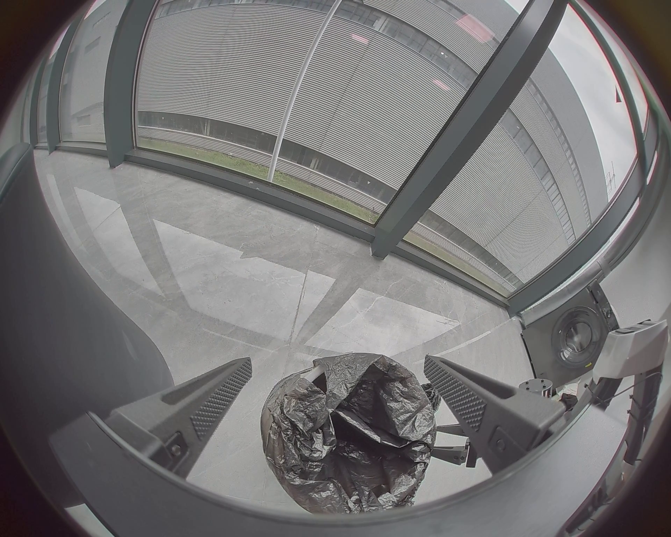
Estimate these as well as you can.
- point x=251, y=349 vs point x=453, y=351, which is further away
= point x=453, y=351
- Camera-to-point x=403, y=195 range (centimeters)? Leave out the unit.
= 68.6
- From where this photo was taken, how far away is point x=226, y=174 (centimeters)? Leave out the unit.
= 66.7
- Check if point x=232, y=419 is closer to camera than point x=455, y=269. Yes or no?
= Yes
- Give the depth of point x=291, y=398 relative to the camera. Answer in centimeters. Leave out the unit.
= 17.3
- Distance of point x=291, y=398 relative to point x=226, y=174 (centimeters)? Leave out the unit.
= 86.2
